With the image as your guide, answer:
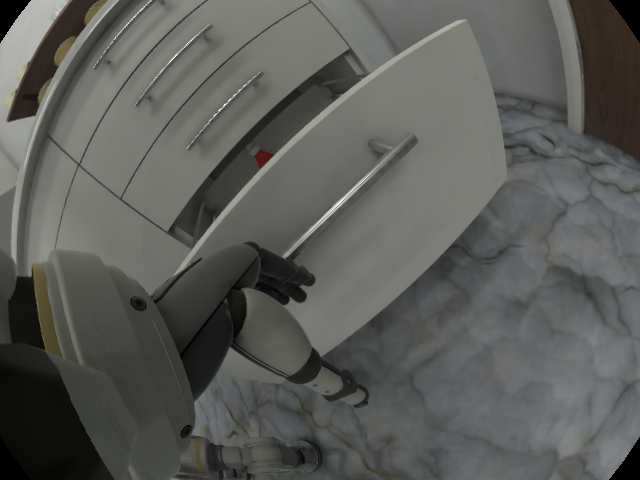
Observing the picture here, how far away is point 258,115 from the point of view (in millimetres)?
403

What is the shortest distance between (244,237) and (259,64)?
0.38 meters

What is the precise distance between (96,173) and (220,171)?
0.65 metres

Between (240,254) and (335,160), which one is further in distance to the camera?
(335,160)

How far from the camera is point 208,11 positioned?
237mm

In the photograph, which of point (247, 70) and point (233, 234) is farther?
point (247, 70)

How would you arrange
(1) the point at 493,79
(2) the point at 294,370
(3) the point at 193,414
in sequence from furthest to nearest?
(1) the point at 493,79, (2) the point at 294,370, (3) the point at 193,414

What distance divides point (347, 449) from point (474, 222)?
0.61m

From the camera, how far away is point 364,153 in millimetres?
196

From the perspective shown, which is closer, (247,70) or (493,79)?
(247,70)

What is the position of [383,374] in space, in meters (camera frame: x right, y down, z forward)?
(0.138, 0.293, 0.420)

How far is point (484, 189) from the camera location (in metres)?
0.29

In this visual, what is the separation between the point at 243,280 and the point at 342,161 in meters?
0.15

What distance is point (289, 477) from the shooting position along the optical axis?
1.163 feet

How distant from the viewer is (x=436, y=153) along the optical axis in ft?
0.74

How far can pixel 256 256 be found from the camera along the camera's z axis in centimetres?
10.5

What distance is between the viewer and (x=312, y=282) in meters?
0.18

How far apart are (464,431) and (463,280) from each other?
319 millimetres

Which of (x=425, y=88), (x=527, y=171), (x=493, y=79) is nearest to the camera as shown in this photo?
(x=425, y=88)

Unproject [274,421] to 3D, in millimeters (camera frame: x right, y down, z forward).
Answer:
(-130, 519, 493)

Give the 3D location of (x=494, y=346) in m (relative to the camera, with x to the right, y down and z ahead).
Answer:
(0.331, 0.202, 0.306)

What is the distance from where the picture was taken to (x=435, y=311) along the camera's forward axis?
428 mm

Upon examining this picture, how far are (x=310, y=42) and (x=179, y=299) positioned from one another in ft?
1.70
